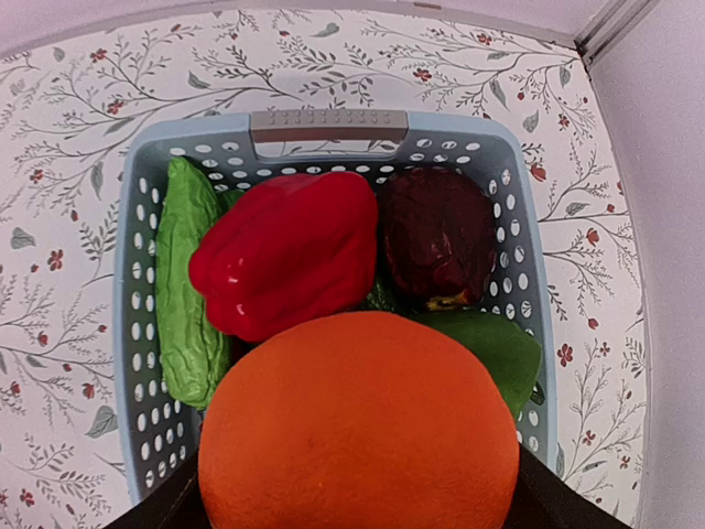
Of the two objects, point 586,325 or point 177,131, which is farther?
point 586,325

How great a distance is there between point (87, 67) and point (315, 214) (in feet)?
0.970

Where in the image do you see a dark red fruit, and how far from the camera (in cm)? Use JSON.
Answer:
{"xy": [438, 233], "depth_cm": 18.3}

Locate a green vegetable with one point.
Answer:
[186, 287]

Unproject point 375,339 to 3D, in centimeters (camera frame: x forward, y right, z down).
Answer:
(7.6, 0.4, 1.6)

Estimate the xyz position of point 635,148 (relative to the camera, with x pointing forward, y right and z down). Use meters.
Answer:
(0.320, 0.309, -0.125)

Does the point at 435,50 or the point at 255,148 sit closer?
the point at 255,148

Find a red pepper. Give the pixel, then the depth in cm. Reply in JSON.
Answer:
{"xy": [292, 254], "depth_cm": 15.0}

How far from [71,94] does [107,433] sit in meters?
0.285

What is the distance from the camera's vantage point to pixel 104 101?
0.817ft

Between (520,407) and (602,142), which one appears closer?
(520,407)

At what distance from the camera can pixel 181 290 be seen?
0.168 meters

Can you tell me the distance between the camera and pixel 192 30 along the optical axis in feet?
0.892

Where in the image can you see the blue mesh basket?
(324, 121)

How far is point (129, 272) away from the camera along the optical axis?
156mm

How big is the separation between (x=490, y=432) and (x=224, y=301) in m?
0.113

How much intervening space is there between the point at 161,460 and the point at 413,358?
16.6 cm

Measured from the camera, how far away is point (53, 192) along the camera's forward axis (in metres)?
0.230

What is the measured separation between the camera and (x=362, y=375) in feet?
0.227

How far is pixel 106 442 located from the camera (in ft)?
0.667

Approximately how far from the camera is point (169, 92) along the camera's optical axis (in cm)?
25.7

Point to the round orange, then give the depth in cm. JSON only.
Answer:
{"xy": [358, 429], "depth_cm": 6.3}
